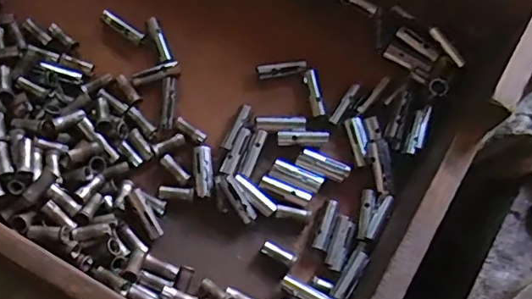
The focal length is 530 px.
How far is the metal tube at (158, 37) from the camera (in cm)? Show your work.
Endpoints: (150, 17), (167, 61)
Physical size ≈ 3.6 cm
Apparent size = sqrt((167 - 150)^2 + (61 - 17)^2) = 47 px
Depth = focal length * physical size / apparent size = 530 * 3.6 / 47 = 40.6 cm
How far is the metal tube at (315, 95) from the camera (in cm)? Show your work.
Endpoints: (308, 68), (319, 116)
Physical size ≈ 3.7 cm
Apparent size = sqrt((319 - 308)^2 + (116 - 68)^2) = 49 px
Depth = focal length * physical size / apparent size = 530 * 3.7 / 49 = 40.0 cm
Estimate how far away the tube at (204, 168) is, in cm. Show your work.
Endpoints: (203, 145), (203, 198)
Physical size ≈ 3.8 cm
Apparent size = 198 - 145 = 53 px
Depth = focal length * physical size / apparent size = 530 * 3.8 / 53 = 38.0 cm
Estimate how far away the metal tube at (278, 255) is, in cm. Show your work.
Endpoints: (262, 245), (294, 262)
Physical size ≈ 2.6 cm
Apparent size = sqrt((294 - 262)^2 + (262 - 245)^2) = 36 px
Depth = focal length * physical size / apparent size = 530 * 2.6 / 36 = 38.3 cm
